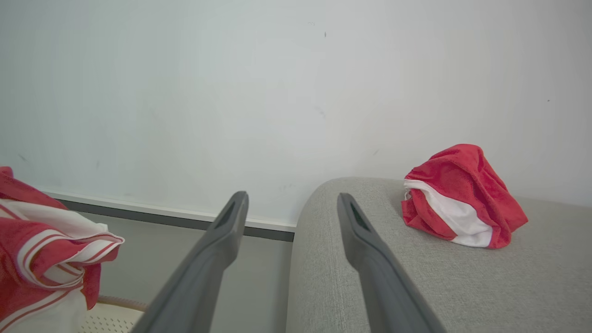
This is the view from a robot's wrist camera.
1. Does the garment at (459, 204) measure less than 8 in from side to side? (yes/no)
Yes
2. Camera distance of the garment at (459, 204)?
Roughly 10.6 in
